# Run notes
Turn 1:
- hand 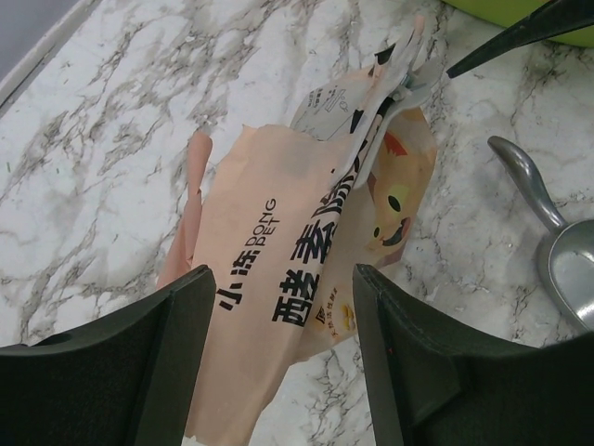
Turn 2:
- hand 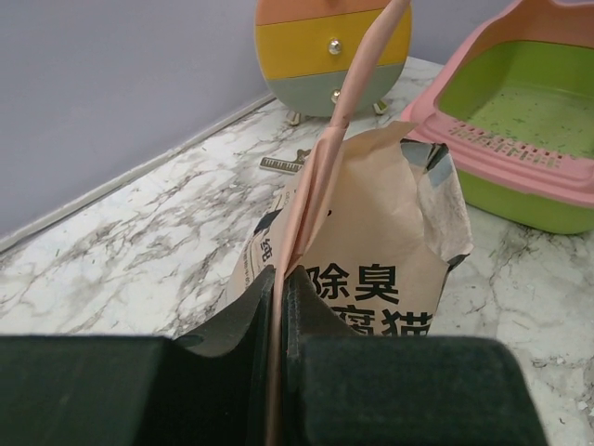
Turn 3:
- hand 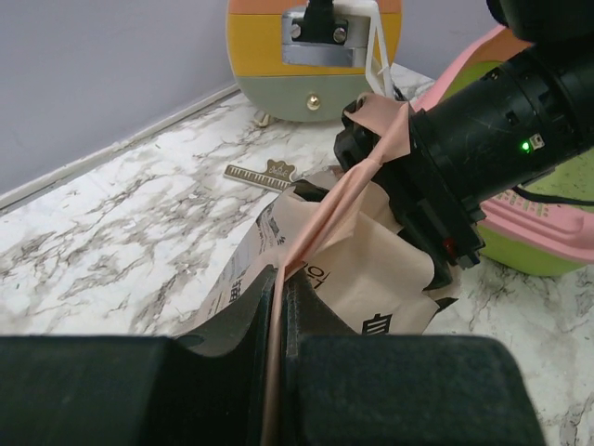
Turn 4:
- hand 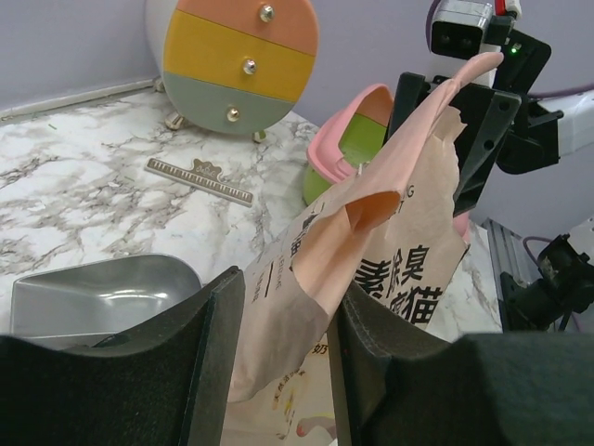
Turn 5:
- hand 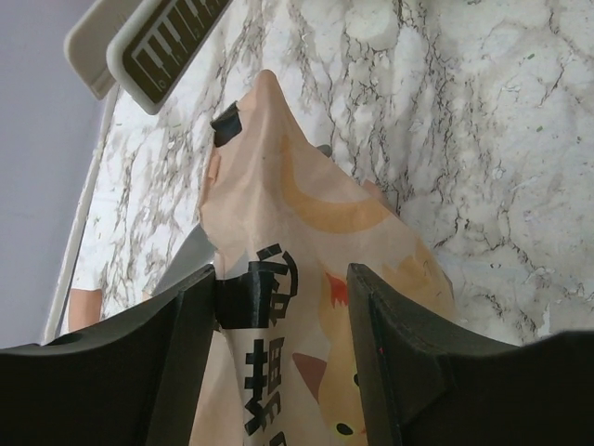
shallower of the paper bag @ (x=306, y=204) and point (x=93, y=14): point (x=93, y=14)
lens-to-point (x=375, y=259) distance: 16 cm
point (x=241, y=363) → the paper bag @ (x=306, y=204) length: 7 cm
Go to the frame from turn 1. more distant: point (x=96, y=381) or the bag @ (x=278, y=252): the bag @ (x=278, y=252)
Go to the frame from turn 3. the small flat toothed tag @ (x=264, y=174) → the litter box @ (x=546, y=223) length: 33 cm
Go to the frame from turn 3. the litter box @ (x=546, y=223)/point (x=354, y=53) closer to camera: point (x=354, y=53)
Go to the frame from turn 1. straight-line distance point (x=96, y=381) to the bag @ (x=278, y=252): 11 cm
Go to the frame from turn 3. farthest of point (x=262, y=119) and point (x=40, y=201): point (x=262, y=119)
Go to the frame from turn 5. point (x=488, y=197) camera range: 24 cm
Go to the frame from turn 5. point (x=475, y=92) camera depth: 25 cm
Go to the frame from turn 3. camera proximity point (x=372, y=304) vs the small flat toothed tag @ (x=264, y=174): point (x=372, y=304)
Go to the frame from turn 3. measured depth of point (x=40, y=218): 45 cm
